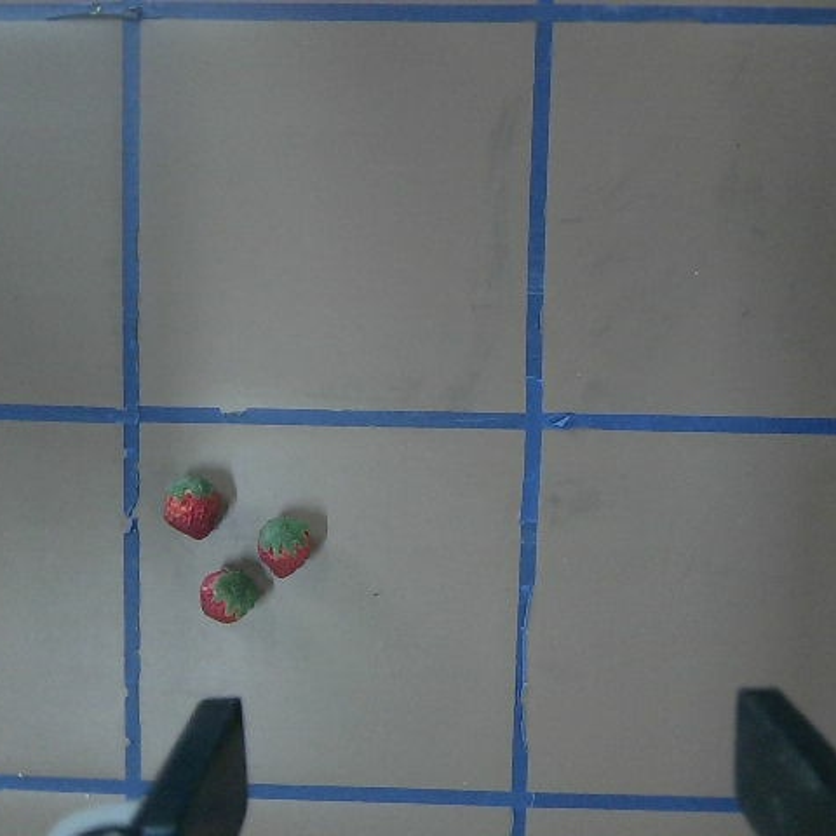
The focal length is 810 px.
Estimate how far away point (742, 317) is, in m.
0.477
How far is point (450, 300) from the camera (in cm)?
48.0
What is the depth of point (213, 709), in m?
0.139
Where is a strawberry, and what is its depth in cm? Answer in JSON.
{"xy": [195, 505], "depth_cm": 46.9}
